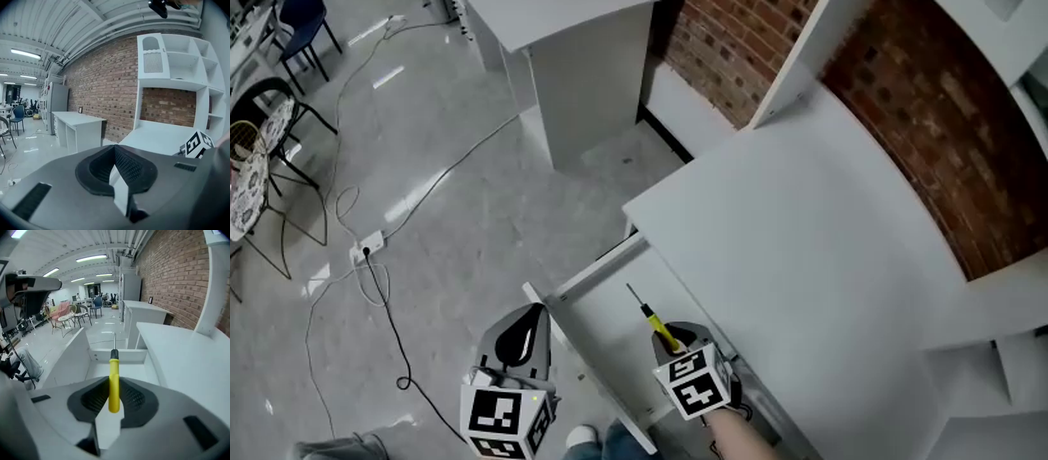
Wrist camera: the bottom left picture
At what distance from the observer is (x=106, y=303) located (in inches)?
174.64

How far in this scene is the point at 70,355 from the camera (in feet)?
0.620

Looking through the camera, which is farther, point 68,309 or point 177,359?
point 68,309

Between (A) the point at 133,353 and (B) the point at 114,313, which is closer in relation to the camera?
(A) the point at 133,353

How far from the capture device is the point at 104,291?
400.2cm

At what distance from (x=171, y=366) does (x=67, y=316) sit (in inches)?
76.73

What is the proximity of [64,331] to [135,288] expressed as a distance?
260.1 centimetres

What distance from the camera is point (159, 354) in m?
0.131

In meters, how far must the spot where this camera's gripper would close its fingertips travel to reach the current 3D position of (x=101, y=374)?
0.222

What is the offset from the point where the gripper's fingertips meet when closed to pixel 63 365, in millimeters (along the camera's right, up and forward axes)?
(-139, -6, 53)

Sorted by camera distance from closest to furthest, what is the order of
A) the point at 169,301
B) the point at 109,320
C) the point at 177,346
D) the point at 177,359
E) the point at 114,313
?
the point at 177,359, the point at 177,346, the point at 169,301, the point at 109,320, the point at 114,313

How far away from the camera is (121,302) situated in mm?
2021

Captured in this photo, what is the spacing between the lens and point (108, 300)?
4.362 m

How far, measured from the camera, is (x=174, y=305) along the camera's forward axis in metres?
0.640

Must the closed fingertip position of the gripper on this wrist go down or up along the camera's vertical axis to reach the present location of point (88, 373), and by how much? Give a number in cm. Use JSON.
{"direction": "down", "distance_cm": 9.0}

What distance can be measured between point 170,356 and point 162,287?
4.508 feet

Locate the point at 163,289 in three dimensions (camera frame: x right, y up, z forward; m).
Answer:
(0.800, 0.922, 0.782)

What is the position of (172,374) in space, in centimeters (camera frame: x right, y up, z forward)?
(10.4, -5.4, 9.5)

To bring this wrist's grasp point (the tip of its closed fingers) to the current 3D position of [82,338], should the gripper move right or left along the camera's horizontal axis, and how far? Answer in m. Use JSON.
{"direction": "left", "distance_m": 0.130}

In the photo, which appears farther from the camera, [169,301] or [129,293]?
[129,293]

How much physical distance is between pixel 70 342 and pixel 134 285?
7.727 ft

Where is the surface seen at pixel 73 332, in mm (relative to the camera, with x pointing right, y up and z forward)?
(-1213, 358, 1784)

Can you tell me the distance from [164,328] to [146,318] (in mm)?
644

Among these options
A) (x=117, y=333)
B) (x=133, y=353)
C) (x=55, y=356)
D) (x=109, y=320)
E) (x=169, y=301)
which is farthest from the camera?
(x=109, y=320)

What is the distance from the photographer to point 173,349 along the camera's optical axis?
14.3cm

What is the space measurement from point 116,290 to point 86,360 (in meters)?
5.307

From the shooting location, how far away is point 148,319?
30.48 inches
